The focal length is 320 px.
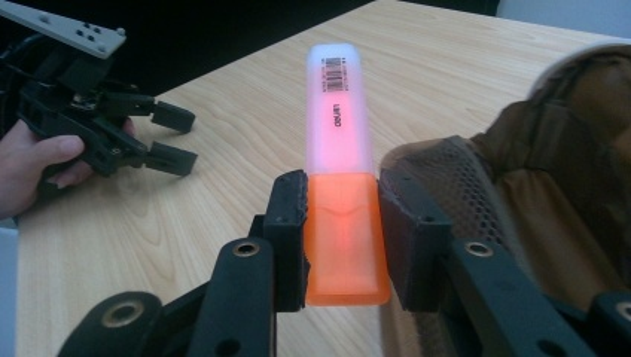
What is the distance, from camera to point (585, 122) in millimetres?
163

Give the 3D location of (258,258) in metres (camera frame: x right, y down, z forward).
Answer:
(-0.012, 0.016, 0.067)

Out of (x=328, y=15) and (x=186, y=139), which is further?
(x=328, y=15)

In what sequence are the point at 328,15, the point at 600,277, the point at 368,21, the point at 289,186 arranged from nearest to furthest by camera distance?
the point at 289,186
the point at 600,277
the point at 368,21
the point at 328,15

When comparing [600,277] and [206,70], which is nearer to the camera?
[600,277]

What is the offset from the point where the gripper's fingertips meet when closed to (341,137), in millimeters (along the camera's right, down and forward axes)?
(1, -21, 5)

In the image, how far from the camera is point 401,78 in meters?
0.367

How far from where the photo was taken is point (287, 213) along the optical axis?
0.255ft

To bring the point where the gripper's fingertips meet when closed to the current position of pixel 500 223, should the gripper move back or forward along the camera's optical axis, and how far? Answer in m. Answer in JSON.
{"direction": "forward", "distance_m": 0.029}

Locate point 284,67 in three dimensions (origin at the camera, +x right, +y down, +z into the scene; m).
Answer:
(-0.041, -0.150, 0.440)

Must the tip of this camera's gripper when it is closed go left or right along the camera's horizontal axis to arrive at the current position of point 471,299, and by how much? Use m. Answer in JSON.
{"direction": "right", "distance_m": 0.020}

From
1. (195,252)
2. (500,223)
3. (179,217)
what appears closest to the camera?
(500,223)

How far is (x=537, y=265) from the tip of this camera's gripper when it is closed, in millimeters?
140

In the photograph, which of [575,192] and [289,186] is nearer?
[289,186]

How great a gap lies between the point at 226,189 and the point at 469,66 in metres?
0.296

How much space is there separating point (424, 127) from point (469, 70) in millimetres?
116

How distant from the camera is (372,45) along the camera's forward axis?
17.52 inches

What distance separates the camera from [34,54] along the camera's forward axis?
0.233m

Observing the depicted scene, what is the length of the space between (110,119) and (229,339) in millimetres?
326

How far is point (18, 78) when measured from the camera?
0.771 ft

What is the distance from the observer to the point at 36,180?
271 mm

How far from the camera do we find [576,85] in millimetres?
164

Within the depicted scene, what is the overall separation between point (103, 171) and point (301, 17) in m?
0.453

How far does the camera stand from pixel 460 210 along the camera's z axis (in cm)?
15.8

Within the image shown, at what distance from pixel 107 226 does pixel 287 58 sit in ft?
1.031

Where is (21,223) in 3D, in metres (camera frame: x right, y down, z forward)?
(-0.267, 0.042, 0.293)

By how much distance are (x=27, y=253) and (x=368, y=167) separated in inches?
12.00
